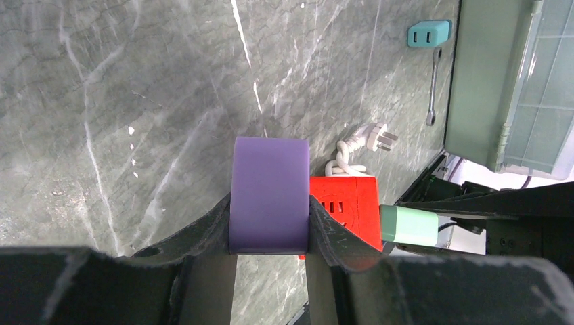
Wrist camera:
Query: What gripper opening do I need for the teal plug @ (429,33) (centimeters)? Leave out the unit.
Result: 3.6
Query: What's the purple socket block @ (269,177)'s width (centimeters)? Leave out the unit.
Result: 3.2
Query: depth from camera for the teal plug @ (429,33)
Report lengths in centimeters. Leave out the unit.
Result: 37.2
Query: Let me know the length of the teal plug @ (429,33). Report lengths in centimeters. Leave out the unit.
Result: 5.5
Query: What's the span of the purple socket block @ (269,177) along its longest direction (centimeters)? Leave out the unit.
Result: 4.7
